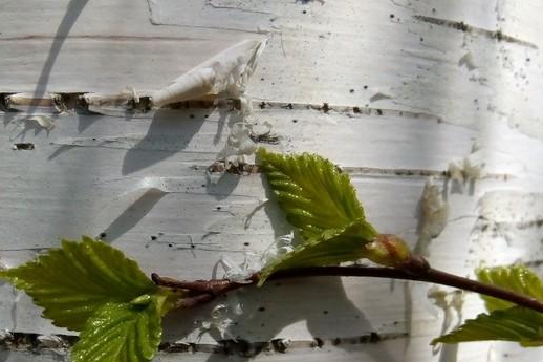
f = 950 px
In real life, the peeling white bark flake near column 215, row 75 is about 0.8 inches long.
